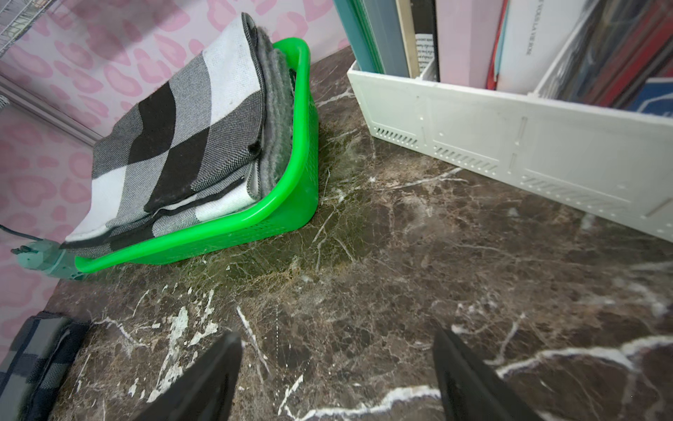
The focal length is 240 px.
(1) The gripper needs to line up with the green basket @ (188, 240); what side-to-side move does that take? Report lengths in cm.
Solution: 14.5 to the left
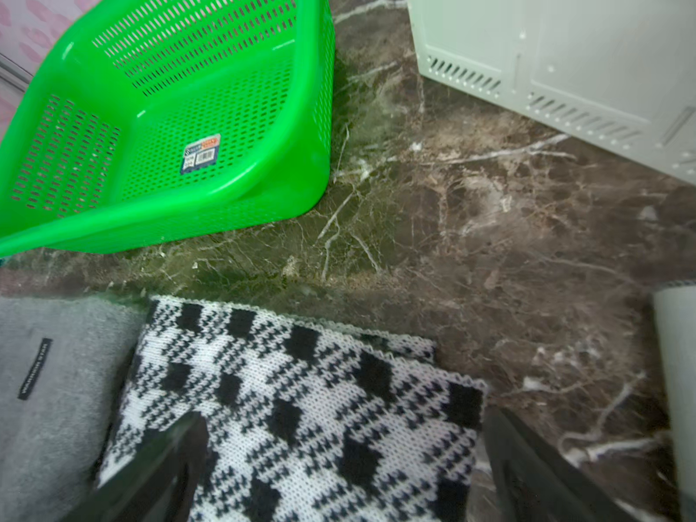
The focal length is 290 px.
(2) The gripper needs to line up with the basket @ (167, 138); what side-to-side move does that take? Report lengths in cm.
Solution: 21.9 to the left
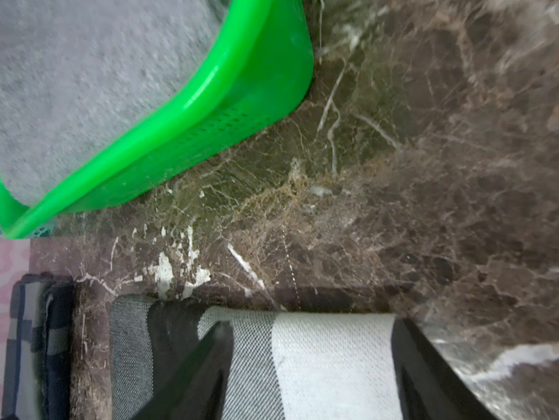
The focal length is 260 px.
(3) The gripper needs to line up with the green basket @ (248, 85); what side-to-side move does that take? Report lengths in cm.
Solution: 3.2 to the left
